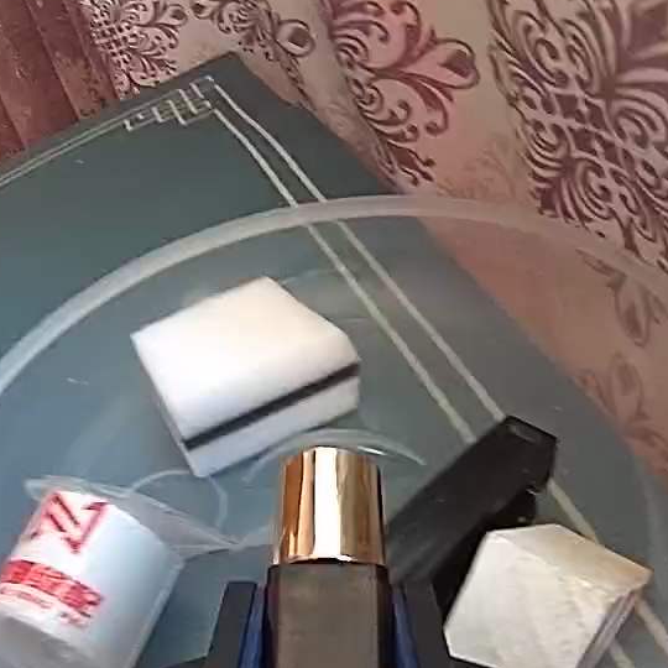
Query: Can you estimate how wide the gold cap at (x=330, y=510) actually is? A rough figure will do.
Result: about 17 mm
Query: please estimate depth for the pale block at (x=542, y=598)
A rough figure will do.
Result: about 147 mm
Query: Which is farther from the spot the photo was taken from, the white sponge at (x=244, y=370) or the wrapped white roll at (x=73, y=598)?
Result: the white sponge
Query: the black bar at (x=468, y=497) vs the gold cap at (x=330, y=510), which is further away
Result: the black bar
